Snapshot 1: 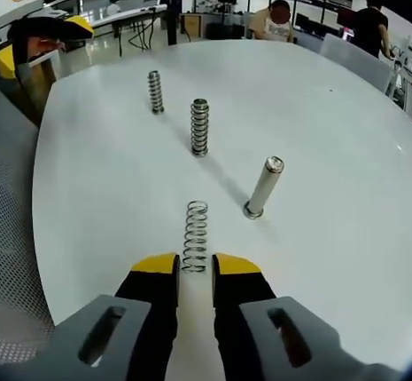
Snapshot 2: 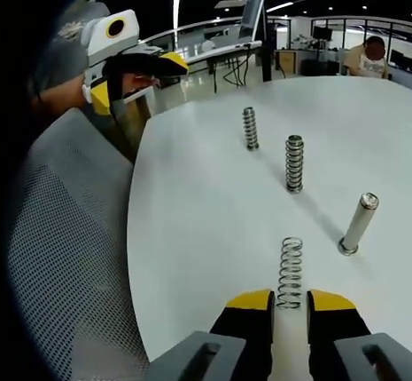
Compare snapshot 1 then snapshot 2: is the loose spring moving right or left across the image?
right
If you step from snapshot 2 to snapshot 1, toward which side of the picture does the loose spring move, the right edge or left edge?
left edge
